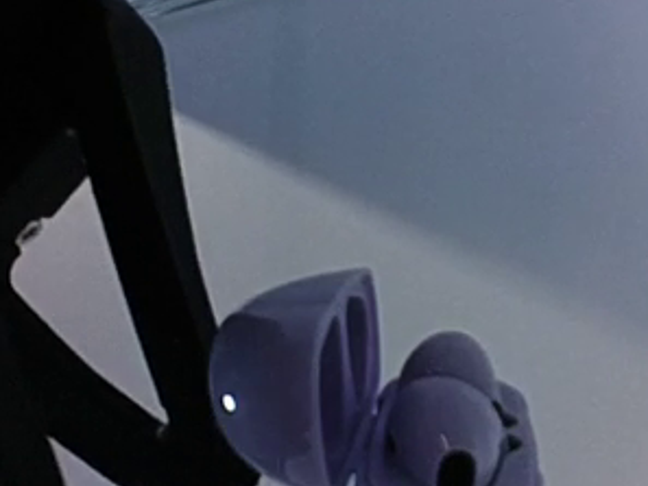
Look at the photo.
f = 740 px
The distance between the camera and the point at (581, 384) comes out to 64.8 centimeters.
Of the point at (280, 240) and the point at (293, 428), the more remote from the camera is the point at (280, 240).
In this image, the depth of the point at (361, 166) is roughly 82.9 centimeters.
Relative to the camera, the point at (313, 384) sits at a depth of 7.4 centimeters.
Along the camera's viewing axis, the point at (90, 317) is 84.6 centimeters out.
